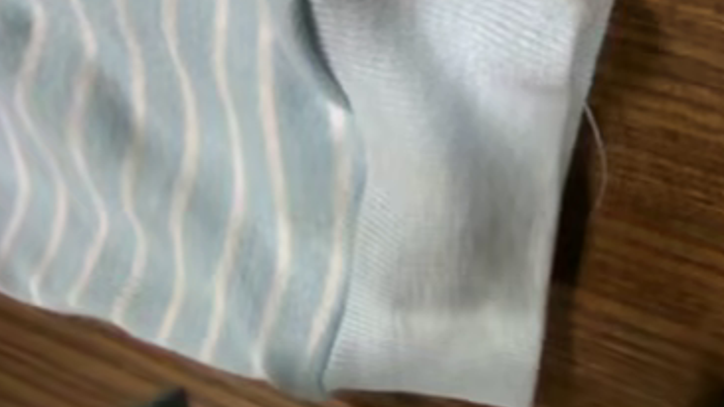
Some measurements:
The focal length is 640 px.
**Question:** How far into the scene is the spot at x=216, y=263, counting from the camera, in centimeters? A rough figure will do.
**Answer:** Looks like 12 cm.

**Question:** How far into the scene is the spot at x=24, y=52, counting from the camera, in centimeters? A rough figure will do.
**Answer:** Looks like 12 cm.

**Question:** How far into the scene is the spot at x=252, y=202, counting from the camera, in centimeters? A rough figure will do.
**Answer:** Looks like 11 cm.

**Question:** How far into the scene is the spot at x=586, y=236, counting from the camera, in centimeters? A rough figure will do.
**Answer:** Looks like 9 cm.

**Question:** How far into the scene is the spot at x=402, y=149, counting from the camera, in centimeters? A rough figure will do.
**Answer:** Looks like 9 cm.

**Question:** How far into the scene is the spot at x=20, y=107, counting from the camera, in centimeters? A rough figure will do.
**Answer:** Looks like 13 cm.

